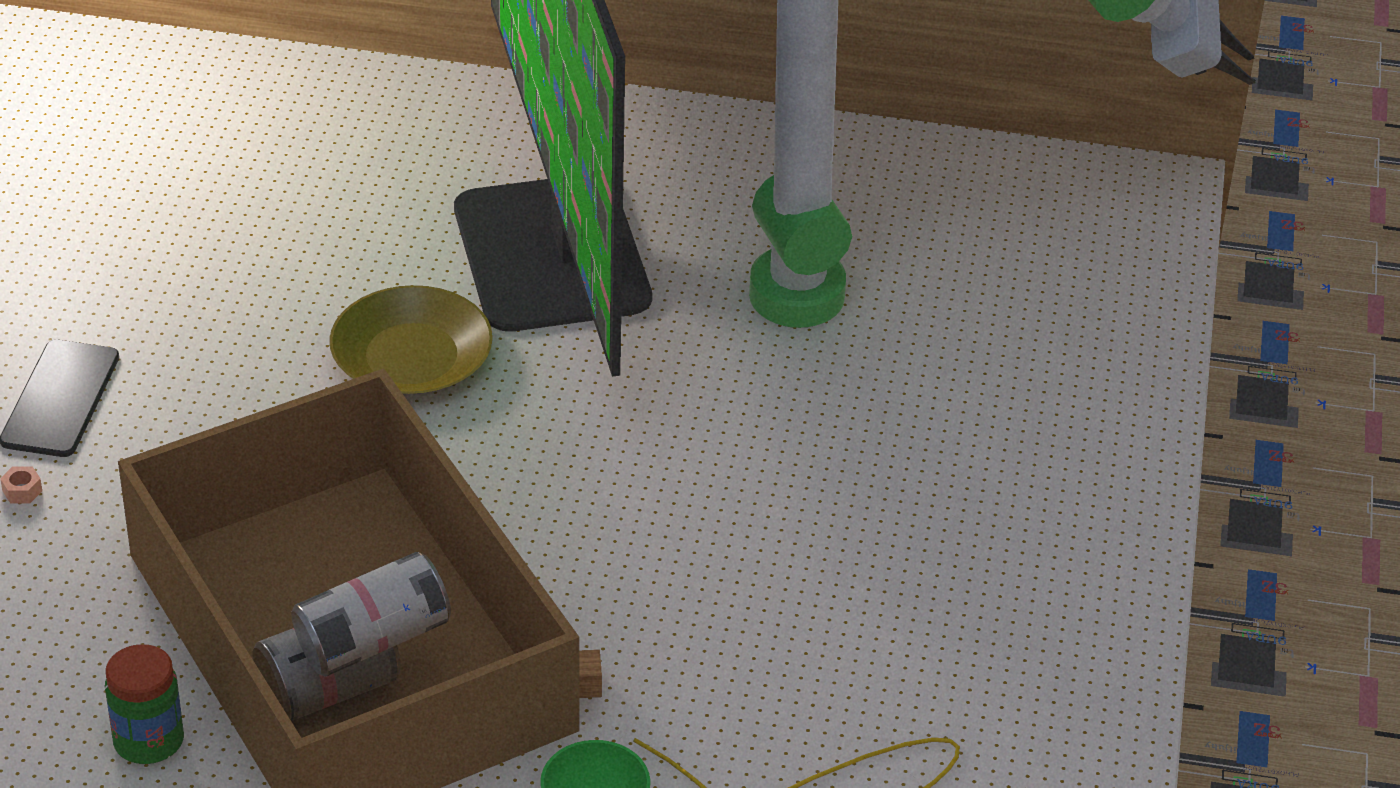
Operator: Does the jar surpass 0.11 ft in width?
a. No b. Yes
Robot: b. Yes
Operator: Tell me if the plate located at (412, 337) would slide into a 0.9 ft opening without touching the sides.
a. Yes b. No
Robot: a. Yes
Operator: how long is the thing, the jar
a. 0.2 ft b. 1.0 ft c. 0.6 ft d. 0.3 ft
Robot: d. 0.3 ft
Operator: Figure out whether the plate located at (412, 337) or the jar is nearer the camera.
a. the plate b. the jar
Robot: b. the jar
